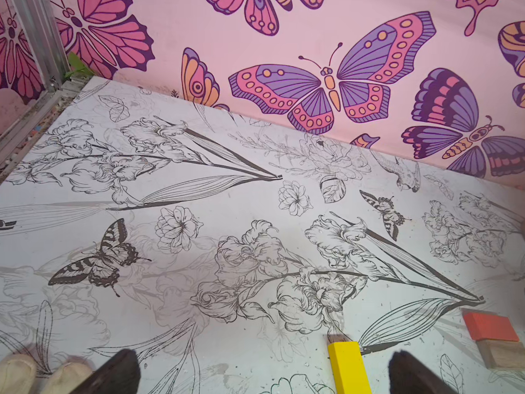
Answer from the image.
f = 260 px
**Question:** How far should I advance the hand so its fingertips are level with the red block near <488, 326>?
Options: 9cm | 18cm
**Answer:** 18cm

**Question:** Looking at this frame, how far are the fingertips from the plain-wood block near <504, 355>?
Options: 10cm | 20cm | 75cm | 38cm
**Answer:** 38cm

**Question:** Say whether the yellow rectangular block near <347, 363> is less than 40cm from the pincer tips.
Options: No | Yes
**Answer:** Yes

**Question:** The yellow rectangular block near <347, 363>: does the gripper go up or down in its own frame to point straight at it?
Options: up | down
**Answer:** down

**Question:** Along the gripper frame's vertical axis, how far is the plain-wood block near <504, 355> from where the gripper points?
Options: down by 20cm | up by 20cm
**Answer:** down by 20cm

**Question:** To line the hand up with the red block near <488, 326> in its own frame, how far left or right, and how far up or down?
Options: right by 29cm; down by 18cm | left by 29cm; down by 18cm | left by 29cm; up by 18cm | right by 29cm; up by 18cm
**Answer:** right by 29cm; down by 18cm

